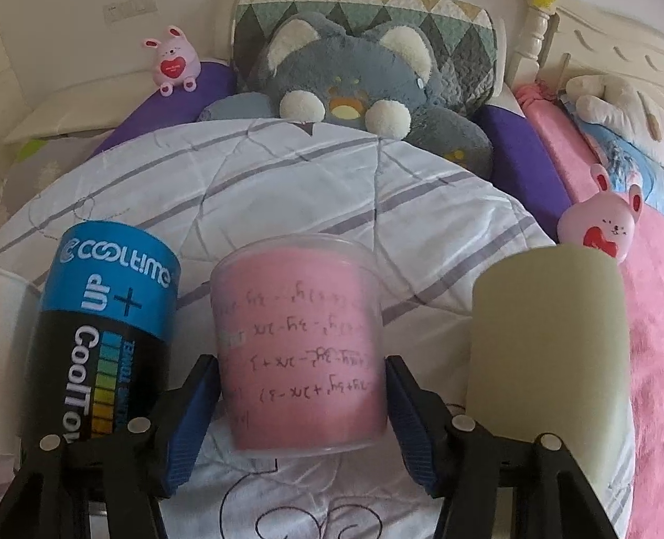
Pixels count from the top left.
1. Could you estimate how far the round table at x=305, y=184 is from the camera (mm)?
200
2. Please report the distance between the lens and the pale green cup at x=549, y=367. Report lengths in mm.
84
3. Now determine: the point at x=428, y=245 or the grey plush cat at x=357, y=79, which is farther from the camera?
grey plush cat at x=357, y=79
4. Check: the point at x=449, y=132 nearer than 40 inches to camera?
Yes
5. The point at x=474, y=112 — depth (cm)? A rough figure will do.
65
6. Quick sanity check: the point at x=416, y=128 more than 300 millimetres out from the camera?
Yes
